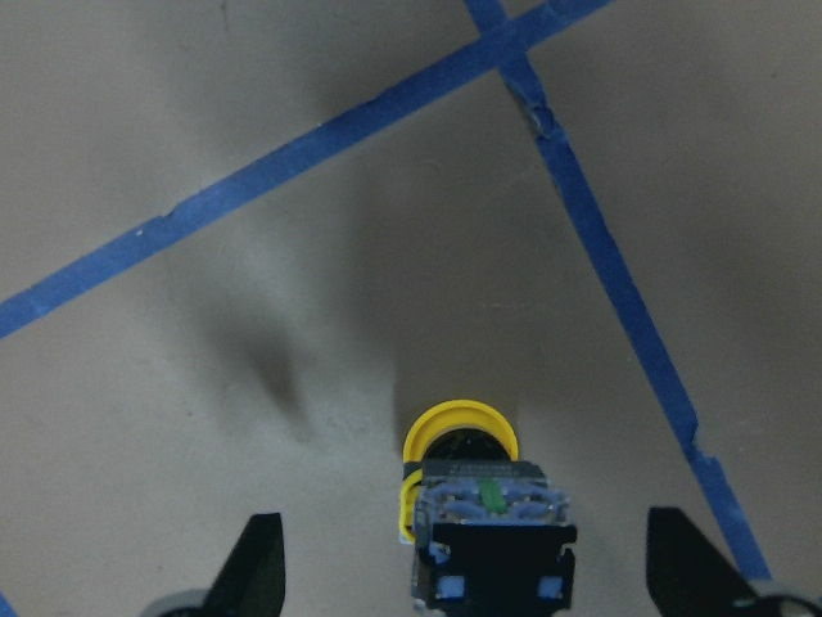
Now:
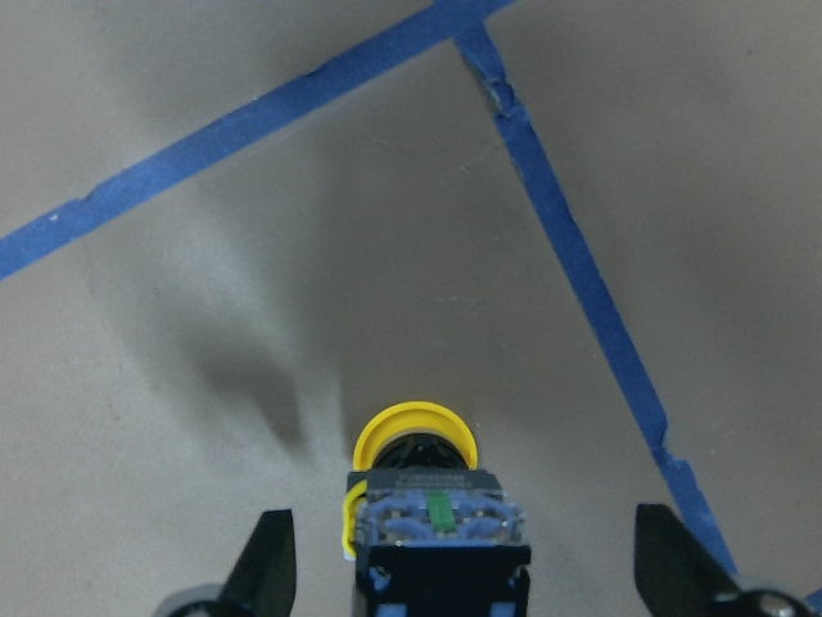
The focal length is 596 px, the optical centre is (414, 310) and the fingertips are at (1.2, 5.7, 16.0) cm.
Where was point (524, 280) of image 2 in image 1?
[562, 288]
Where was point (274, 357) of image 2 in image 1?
[332, 360]
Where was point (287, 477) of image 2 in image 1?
[341, 469]
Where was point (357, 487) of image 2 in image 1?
[413, 476]
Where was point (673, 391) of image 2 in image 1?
[703, 392]
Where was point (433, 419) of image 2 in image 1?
[478, 416]
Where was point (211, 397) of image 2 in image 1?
[274, 396]
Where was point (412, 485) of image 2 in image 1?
[465, 473]
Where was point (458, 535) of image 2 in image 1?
[510, 516]
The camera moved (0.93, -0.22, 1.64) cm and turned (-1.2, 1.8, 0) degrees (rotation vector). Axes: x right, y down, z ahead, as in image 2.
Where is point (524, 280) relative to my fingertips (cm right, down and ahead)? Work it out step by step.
Same point in image 1: (562, 288)
Lens distortion: small
Without the rotation = (562, 288) rotated by (1.2, -1.8, 0) degrees = (542, 276)
Disparity in x = 542 - 524 = 18 px
Pixels from centre = 542 - 414 = 128 px
Depth = (focal length * move right - pixels from centre * move ahead) / disparity = (596 * 0.93 - 128 * 1.64) / 18 = (554.28 - 209.92) / 18 = 344.36 / 18 = 19.1 cm
Right of the camera = (x - centre x) * depth / focal length = (524 - 414) * 19.1 / 596 = 3.5 cm
Down from the camera = (y - centre y) * depth / focal length = (280 - 310) * 19.1 / 596 = -1.0 cm
Offset = (right, down, depth) - fingertips = (3.5, -1.0, 19.1) - (1.2, 5.7, 16.0) = (2.3, -6.7, 3.1) cm
Between the fingers? no
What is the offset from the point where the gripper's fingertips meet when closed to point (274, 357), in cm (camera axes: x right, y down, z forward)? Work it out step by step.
Same point in image 1: (332, 360)
Lens distortion: small
Without the rotation = (332, 360) rotated by (1.2, -1.8, 0) degrees = (313, 348)
Disparity in x = 313 - 274 = 39 px
Pixels from centre = 313 - 414 = -101 px
Depth = (focal length * move right - pixels from centre * move ahead) / disparity = (596 * 0.93 - (-101) * 1.64) / 39 = (554.28 - (-165.64)) / 39 = 719.92 / 39 = 18.5 cm
Right of the camera = (x - centre x) * depth / focal length = (274 - 414) * 18.5 / 596 = -4.3 cm
Down from the camera = (y - centre y) * depth / focal length = (357 - 310) * 18.5 / 596 = 1.5 cm
Offset = (right, down, depth) - fingertips = (-4.3, 1.5, 18.5) - (1.2, 5.7, 16.0) = (-5.5, -4.2, 2.5) cm
Between the fingers? no
